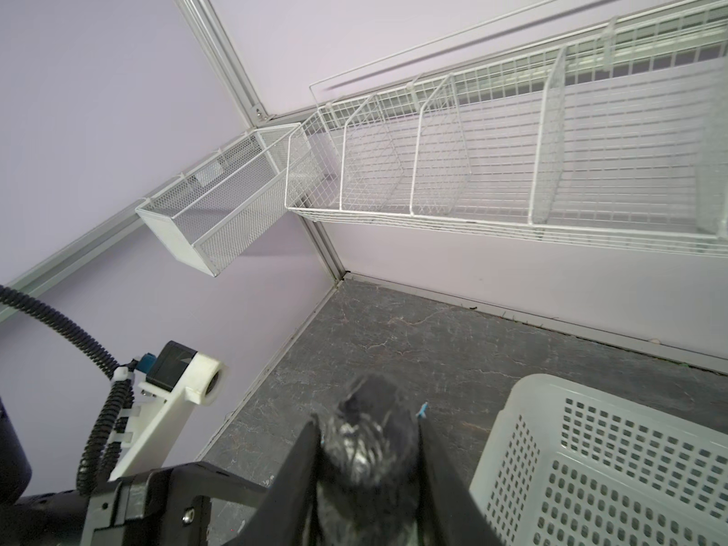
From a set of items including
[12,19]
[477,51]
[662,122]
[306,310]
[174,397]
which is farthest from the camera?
[306,310]

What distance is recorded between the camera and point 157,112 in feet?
1.669

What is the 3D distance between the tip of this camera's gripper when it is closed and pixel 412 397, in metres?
0.453

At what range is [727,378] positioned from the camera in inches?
15.01

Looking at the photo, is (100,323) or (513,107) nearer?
(513,107)

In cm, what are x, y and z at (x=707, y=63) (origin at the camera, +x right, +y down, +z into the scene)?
(29.1, -16.7, 25.3)

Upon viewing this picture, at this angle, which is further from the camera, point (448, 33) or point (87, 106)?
point (87, 106)

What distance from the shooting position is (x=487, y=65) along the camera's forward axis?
12.13 inches

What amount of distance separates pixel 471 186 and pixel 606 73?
19.5 cm

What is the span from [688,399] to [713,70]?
1.139 feet

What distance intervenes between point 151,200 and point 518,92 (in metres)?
0.541

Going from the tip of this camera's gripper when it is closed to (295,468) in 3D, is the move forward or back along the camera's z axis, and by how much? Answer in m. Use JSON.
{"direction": "back", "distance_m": 0.023}

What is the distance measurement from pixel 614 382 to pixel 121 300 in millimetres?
757

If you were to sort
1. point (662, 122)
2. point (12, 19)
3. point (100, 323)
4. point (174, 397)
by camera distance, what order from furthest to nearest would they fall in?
point (100, 323), point (12, 19), point (662, 122), point (174, 397)

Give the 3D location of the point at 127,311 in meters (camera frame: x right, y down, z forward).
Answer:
(-0.401, 0.060, 0.523)

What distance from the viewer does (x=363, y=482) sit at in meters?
0.074

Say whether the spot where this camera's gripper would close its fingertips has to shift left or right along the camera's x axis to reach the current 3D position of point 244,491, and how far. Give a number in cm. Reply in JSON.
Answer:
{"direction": "left", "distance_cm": 8.0}

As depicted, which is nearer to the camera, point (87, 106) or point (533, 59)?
point (533, 59)

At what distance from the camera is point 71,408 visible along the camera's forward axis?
1.610 feet

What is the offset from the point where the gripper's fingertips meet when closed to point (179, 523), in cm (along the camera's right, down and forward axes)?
(-11.3, 9.7, 9.9)

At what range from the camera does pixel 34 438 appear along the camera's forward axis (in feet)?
1.526

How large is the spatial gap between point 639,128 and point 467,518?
1.291 ft

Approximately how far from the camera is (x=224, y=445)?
592 mm

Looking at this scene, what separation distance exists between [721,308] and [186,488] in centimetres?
58.4

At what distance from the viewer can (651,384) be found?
0.404 m

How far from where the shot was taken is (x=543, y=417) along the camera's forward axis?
36.9 centimetres

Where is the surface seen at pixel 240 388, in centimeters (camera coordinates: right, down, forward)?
(-28.1, 24.5, 70.9)
